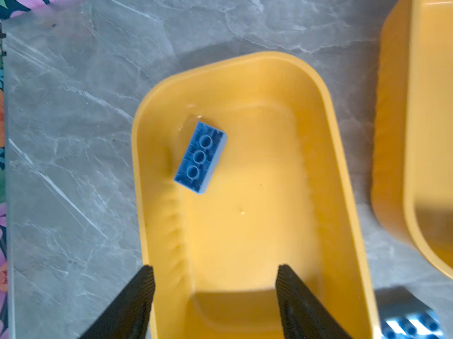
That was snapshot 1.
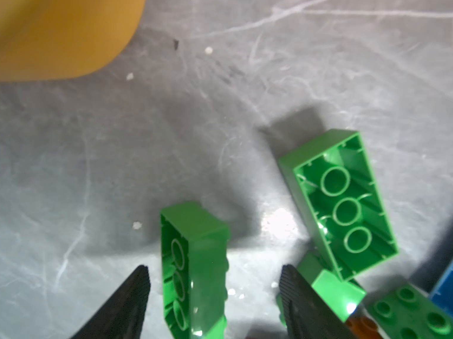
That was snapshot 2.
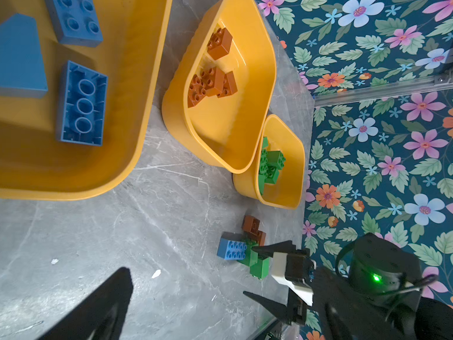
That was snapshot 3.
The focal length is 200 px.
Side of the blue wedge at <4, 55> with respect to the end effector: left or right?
left

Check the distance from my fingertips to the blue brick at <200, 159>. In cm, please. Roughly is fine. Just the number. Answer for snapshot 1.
12

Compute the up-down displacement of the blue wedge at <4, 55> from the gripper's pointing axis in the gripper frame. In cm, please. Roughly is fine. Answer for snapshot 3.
up by 9

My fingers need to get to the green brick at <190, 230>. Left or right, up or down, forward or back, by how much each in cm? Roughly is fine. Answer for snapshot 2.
left by 1, up by 3, forward by 0

